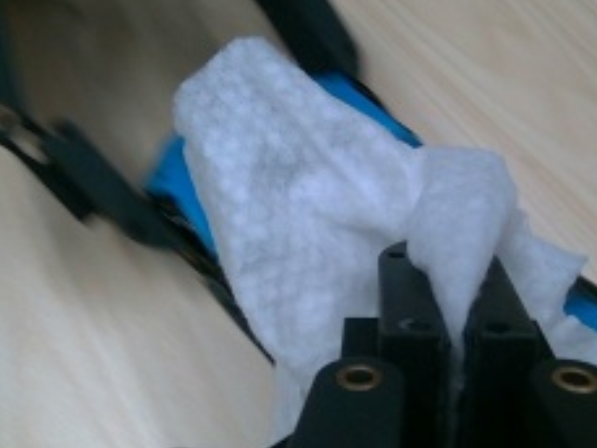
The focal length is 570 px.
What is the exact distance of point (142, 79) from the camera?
7.81 inches

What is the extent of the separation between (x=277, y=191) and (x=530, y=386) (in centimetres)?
6.1

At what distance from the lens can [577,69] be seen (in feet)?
0.628

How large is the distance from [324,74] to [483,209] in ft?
0.309

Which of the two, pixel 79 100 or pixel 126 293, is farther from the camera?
pixel 79 100

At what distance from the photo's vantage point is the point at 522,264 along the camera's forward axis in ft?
0.314

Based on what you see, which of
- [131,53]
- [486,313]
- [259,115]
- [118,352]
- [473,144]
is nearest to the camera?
[486,313]

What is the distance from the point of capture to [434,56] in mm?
198

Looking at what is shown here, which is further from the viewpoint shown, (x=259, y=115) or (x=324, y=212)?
(x=259, y=115)

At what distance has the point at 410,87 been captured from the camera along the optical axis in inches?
7.52

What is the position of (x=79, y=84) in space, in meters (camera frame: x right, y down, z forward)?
(-0.071, -0.046, 0.199)

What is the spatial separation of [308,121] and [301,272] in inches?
1.40

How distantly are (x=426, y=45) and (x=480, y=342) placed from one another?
15.7cm

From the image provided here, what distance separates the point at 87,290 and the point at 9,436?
0.038 meters

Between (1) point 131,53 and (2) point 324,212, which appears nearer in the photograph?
(2) point 324,212

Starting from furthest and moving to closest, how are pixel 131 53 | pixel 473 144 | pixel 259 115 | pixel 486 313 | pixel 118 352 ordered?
pixel 131 53
pixel 473 144
pixel 118 352
pixel 259 115
pixel 486 313

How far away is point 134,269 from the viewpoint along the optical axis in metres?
0.161

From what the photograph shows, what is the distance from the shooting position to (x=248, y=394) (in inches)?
5.51

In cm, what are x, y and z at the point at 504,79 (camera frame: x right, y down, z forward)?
(7.2, -5.0, 19.1)

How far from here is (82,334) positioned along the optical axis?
0.497ft

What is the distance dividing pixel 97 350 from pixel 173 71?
9.8 cm

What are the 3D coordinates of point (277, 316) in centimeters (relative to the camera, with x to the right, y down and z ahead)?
(-0.3, 1.6, 10.0)

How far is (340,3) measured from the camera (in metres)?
0.215
